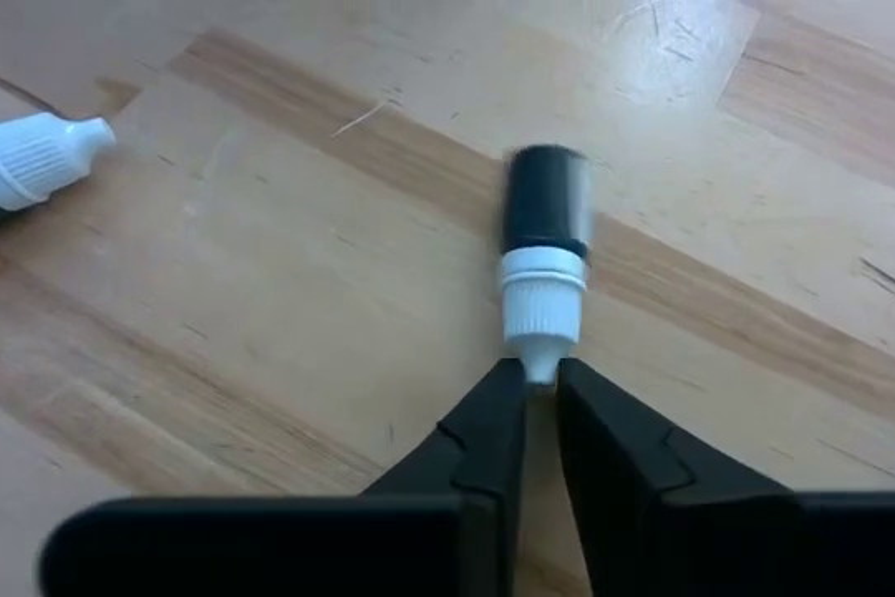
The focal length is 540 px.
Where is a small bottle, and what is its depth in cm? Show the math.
Position in the image: (35, 150)
Endpoints: (32, 114), (46, 199)
Span in the image = √((46 - 32)² + (199 - 114)²) = 86 px
Physical span ≈ 1.7 cm
Depth = focal length · physical span / span in the image = 540 · 1.7 / 86 = 10.7 cm
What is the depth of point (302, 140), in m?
0.127
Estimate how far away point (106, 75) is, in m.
0.130
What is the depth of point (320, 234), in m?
0.118
